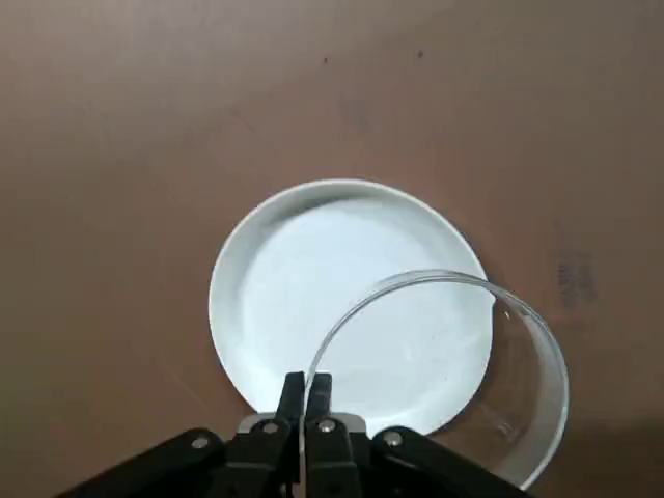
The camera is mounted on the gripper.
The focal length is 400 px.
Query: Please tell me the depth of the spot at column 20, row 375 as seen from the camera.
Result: About 34.9 cm.
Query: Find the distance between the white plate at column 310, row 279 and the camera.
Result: About 27.3 cm.
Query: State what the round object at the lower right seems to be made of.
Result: It seems to be made of clear glass or clear plastic.
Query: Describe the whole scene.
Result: A round white plate with a raised rim rests on a brown surface. A black gripper at the bottom holds a transparent round dish by its rim, partly over the plate. The surface has a few small dark specks and a faint printed mark on the right.
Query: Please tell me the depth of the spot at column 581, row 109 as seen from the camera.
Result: About 22.2 cm.
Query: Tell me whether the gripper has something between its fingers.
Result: Yes, the gripper is pinching the rim of a round, see-through dish.
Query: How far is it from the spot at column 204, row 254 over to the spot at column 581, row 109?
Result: About 25.4 cm.
